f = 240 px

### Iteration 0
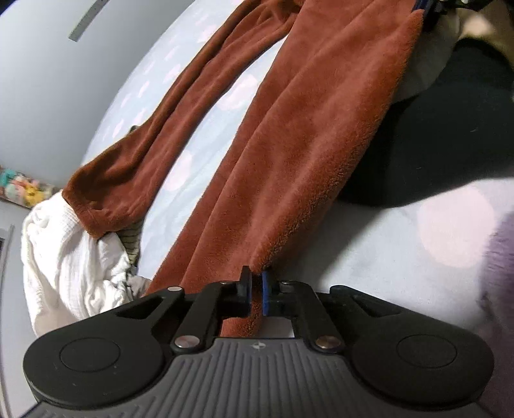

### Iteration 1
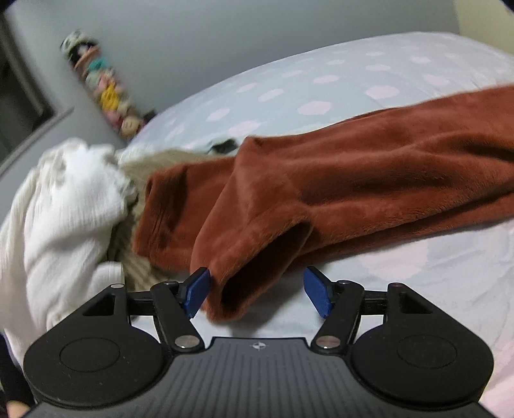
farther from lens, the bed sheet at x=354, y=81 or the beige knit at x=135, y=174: bed sheet

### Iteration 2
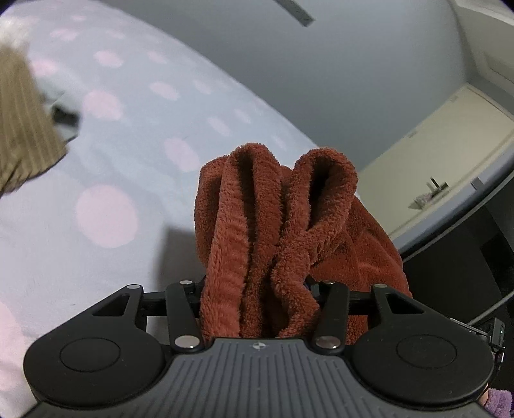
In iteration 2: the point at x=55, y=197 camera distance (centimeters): 17
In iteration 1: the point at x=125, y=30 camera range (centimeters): 125
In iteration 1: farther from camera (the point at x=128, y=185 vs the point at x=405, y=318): point at x=128, y=185
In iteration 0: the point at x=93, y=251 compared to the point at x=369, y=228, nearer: point at x=369, y=228
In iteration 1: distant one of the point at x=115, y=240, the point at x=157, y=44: point at x=157, y=44
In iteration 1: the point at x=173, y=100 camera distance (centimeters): 169
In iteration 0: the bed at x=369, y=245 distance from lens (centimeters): 17
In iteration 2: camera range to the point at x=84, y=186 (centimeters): 20
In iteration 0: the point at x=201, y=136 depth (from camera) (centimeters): 34
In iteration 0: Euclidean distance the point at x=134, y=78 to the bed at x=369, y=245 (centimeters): 112
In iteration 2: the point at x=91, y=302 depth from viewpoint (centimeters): 15
